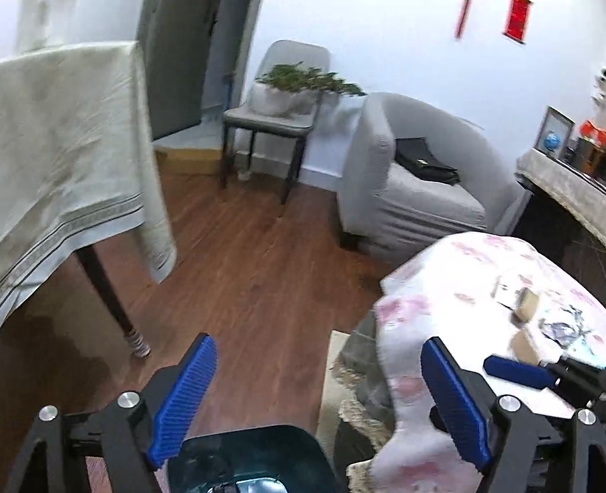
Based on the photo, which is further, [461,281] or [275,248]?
[275,248]

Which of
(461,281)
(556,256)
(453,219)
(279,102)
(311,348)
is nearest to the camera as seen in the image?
(461,281)

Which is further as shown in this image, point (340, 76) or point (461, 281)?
point (340, 76)

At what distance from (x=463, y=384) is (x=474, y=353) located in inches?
8.24

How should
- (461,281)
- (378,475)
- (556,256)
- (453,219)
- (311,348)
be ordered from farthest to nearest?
(556,256) → (453,219) → (311,348) → (461,281) → (378,475)

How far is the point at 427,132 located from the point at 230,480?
1.659 m

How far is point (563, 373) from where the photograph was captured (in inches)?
5.29

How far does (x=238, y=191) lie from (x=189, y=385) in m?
1.557

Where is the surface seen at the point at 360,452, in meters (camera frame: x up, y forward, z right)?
(-0.396, 0.486, 0.108)

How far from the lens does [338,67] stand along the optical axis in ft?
4.790

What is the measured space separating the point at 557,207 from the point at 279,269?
1.561m

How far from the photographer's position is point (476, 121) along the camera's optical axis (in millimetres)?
1440

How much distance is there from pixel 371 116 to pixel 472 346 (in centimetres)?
103.3

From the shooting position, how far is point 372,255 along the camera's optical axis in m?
1.316

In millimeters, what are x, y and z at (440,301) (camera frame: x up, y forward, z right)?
(-59, 300, 146)

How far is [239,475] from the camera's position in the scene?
1.629ft

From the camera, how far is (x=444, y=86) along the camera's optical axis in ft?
4.555

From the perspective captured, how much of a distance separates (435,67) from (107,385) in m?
1.941

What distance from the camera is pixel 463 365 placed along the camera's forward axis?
0.230 m

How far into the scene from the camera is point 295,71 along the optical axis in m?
1.213

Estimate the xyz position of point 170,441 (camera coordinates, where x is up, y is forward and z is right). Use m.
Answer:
(-0.054, 0.067, -0.038)

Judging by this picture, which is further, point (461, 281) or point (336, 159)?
point (336, 159)

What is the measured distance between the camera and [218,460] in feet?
1.386
